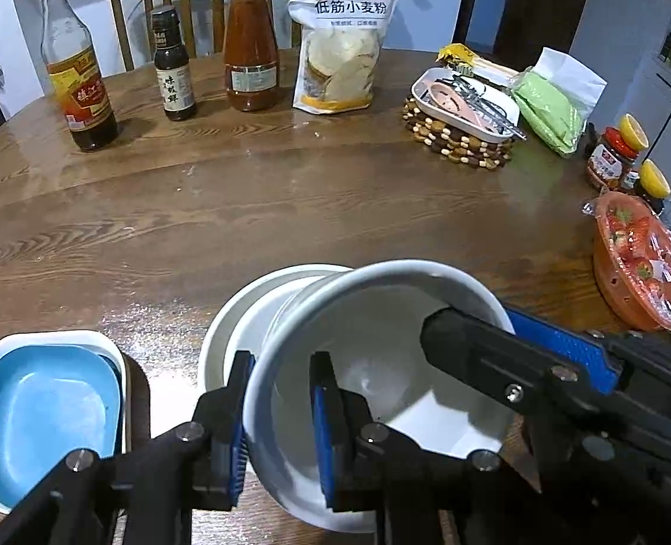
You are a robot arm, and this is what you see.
Point (170, 218) has a depth from the camera of 321mm.
The distance from the camera to point (272, 122) is 428mm.
Given point (552, 155) and point (299, 139), the farther one from the lens is point (552, 155).
The image puts point (238, 413) at a depth of 83mm.
